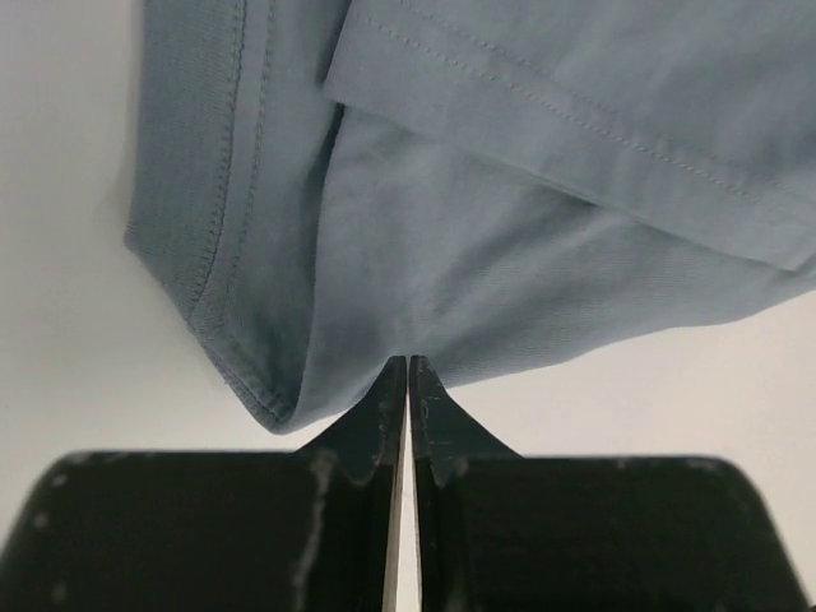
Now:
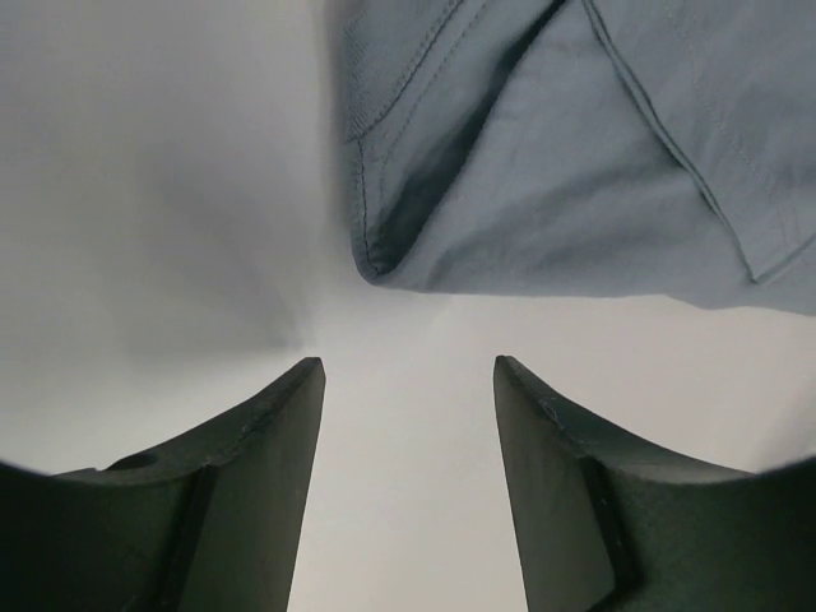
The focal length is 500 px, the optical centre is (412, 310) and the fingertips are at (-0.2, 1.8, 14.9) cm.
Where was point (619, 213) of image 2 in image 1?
[530, 277]
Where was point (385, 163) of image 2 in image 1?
[224, 330]
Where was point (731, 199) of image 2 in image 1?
[683, 217]
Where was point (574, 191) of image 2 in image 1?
[467, 269]
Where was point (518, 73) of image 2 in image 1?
[326, 204]
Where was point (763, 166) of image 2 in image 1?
[719, 165]
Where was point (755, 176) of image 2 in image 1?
[710, 181]
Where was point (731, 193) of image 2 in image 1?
[679, 211]
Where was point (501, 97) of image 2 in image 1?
[319, 229]
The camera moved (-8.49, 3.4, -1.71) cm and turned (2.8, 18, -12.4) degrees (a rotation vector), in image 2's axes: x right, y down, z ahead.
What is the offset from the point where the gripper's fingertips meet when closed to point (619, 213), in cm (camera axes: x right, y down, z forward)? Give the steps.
Same point in image 1: (530, 277)
Lens distortion: small
Without the rotation = (530, 277) rotated by (-2.8, -18, 12.4) degrees = (373, 311)
Disparity in x = 373 - 619 = -246 px
Pixels from centre = 373 - 412 = -39 px
Depth = (focal length · move right - pixels from centre · move ahead) / disparity = (500 · (-8.49) - (-39) · (-1.71)) / (-246) = (-4245 - 66.69) / (-246) = -4311.69 / (-246) = 17.5 cm
Right of the camera = (x - centre x) · depth / focal length = (619 - 412) · 17.5 / 500 = 7.2 cm
Down from the camera = (y - centre y) · depth / focal length = (213 - 310) · 17.5 / 500 = -3.4 cm
Offset = (right, down, depth) - fingertips = (7.2, -3.4, 17.5) - (-0.2, 1.8, 14.9) = (7.4, -5.2, 2.6) cm
Between the fingers? no
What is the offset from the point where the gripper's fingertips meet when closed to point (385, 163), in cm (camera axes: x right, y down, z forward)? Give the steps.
Same point in image 1: (224, 330)
Lens distortion: small
Without the rotation = (224, 330) rotated by (-2.8, -18, 12.4) degrees = (11, 293)
Disparity in x = 11 - 385 = -374 px
Pixels from centre = 11 - 412 = -401 px
Depth = (focal length · move right - pixels from centre · move ahead) / disparity = (500 · (-8.49) - (-401) · (-1.71)) / (-374) = (-4245 - 685.71) / (-374) = -4930.71 / (-374) = 13.2 cm
Right of the camera = (x - centre x) · depth / focal length = (385 - 412) · 13.2 / 500 = -0.7 cm
Down from the camera = (y - centre y) · depth / focal length = (163 - 310) · 13.2 / 500 = -3.9 cm
Offset = (right, down, depth) - fingertips = (-0.7, -3.9, 13.2) - (-0.2, 1.8, 14.9) = (-0.5, -5.7, -1.7) cm
Between the fingers? no
